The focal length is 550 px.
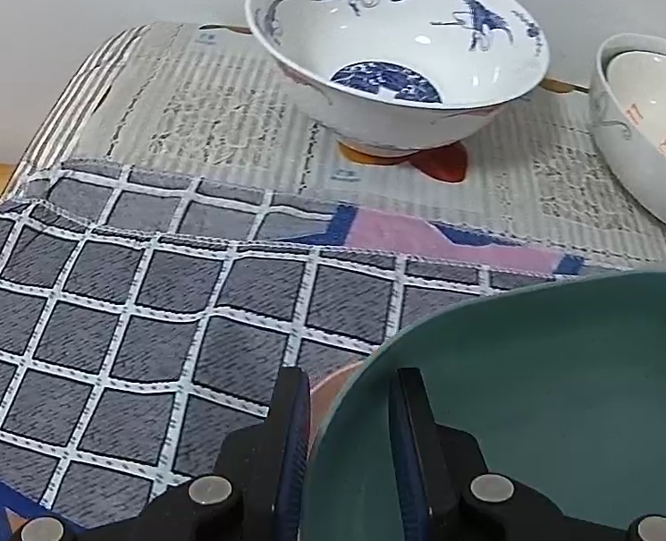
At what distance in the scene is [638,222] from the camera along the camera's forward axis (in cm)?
32.8

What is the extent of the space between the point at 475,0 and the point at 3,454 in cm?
38.0

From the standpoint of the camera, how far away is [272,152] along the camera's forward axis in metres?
0.327

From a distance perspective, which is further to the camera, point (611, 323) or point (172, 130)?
point (172, 130)

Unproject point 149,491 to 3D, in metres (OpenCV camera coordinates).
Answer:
(-0.070, 0.084, 0.190)

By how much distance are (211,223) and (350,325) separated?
9.5 cm

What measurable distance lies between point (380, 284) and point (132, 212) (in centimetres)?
14.0

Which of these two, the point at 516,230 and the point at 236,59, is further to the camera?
the point at 236,59

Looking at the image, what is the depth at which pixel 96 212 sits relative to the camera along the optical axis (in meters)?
0.283

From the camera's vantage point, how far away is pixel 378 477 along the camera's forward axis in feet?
0.389

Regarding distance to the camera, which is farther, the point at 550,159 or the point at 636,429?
the point at 550,159

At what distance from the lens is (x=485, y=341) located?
129 mm

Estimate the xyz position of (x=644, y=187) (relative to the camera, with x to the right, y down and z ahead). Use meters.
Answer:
(0.190, -0.049, 0.295)

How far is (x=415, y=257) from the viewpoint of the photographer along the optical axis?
27.4cm

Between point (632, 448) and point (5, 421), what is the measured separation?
0.240 m

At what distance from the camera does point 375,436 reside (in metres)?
0.120

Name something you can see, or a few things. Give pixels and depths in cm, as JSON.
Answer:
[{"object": "glazed blue-patterned bowl", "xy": [397, 54], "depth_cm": 36.5}]

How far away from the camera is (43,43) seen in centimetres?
42.4
